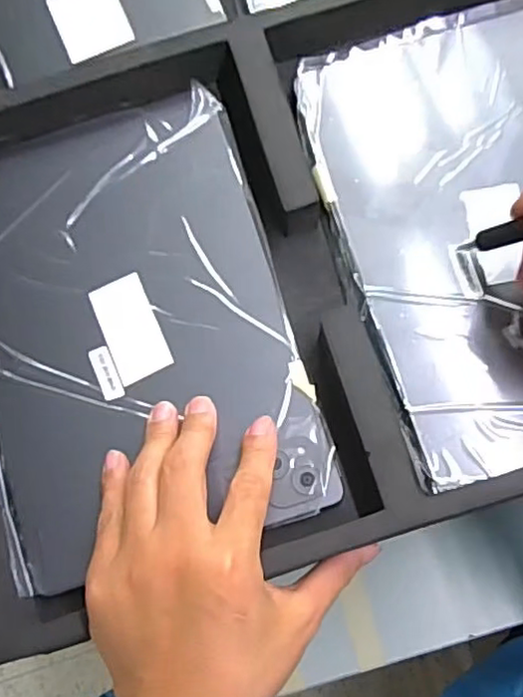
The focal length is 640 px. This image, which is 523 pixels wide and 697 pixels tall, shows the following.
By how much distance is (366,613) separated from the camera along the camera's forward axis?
49.4 cm

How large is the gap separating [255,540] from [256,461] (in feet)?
0.143

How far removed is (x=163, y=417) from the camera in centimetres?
33.4

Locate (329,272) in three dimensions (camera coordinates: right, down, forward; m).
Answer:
(0.040, -0.037, 0.377)

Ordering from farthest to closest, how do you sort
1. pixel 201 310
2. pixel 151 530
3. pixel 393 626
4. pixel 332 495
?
pixel 393 626
pixel 201 310
pixel 332 495
pixel 151 530

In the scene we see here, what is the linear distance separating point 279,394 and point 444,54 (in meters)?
0.232

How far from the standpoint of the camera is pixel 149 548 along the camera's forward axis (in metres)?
0.276

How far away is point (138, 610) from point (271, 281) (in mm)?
190

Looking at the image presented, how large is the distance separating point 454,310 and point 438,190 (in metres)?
0.073

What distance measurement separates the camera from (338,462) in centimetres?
32.8

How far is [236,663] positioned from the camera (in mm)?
259

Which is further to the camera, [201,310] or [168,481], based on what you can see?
[201,310]

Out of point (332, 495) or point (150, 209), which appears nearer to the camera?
point (332, 495)

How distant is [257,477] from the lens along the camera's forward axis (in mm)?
302

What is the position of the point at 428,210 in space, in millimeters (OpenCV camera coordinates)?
(95, -71, 379)

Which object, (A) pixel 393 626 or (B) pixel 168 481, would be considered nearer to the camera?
(B) pixel 168 481

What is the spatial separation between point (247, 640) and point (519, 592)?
0.327m

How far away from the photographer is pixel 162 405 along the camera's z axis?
1.106ft

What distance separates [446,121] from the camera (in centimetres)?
40.6

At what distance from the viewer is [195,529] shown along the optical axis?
0.906 feet

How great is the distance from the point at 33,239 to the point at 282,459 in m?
0.191

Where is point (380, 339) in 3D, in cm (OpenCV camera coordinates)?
(6.5, -0.1, 35.2)

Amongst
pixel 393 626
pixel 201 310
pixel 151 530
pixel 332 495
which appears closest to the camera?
pixel 151 530
